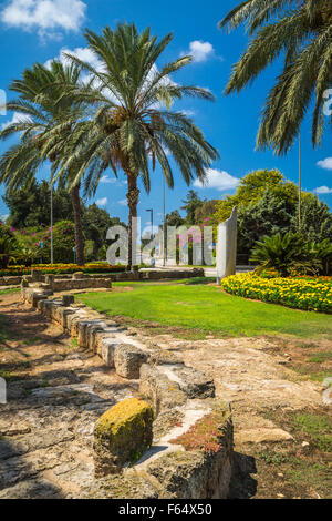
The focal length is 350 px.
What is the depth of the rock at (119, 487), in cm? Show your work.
Opposite edges: (81, 492), (158, 492)
Real span ≈ 32.6 cm
Apparent span = 158 - 81 = 77 px
Depth = focal length * real span / apparent span = 350 * 32.6 / 77 = 148.2 cm
